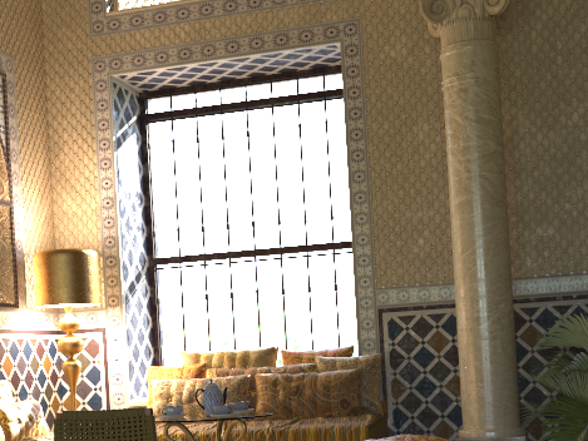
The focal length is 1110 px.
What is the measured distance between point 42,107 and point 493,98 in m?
5.43

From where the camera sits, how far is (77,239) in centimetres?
1341

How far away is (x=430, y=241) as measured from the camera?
12431 mm

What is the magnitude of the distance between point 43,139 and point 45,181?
504 millimetres

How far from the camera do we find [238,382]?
39.5 feet

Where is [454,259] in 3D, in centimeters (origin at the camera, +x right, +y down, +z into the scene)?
(164, 42, 1160)

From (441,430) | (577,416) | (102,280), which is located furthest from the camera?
(102,280)

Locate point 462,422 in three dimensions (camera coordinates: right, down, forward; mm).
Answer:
(1838, 2213, 12133)

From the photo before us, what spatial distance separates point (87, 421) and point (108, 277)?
7033 mm

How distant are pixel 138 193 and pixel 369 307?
11.4ft

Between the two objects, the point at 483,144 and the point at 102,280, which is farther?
the point at 102,280

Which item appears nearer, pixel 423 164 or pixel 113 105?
pixel 423 164

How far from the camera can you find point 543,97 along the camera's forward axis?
12.3 meters

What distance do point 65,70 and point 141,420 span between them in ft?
27.0

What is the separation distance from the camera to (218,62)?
13.3 m

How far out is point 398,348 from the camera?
12.4 metres

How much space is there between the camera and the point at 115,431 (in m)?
6.27

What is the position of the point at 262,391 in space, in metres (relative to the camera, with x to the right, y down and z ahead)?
(-0.33, 1.85, 11.92)

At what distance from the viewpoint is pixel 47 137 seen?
13.6 m

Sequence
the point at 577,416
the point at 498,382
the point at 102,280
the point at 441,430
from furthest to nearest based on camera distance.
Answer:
the point at 102,280 → the point at 441,430 → the point at 498,382 → the point at 577,416

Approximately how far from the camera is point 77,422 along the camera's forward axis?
633cm

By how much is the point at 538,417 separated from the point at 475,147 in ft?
9.26

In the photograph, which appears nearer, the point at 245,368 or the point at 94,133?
the point at 245,368
